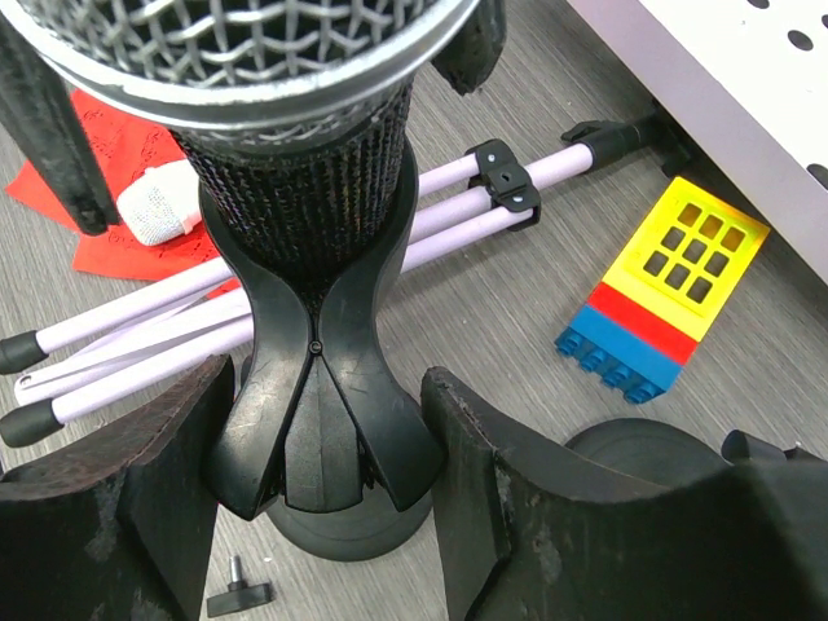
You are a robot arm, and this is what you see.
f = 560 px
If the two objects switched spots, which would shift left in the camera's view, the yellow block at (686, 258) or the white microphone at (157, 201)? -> The yellow block.
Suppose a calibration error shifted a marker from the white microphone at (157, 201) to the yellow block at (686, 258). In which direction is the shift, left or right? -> Right.
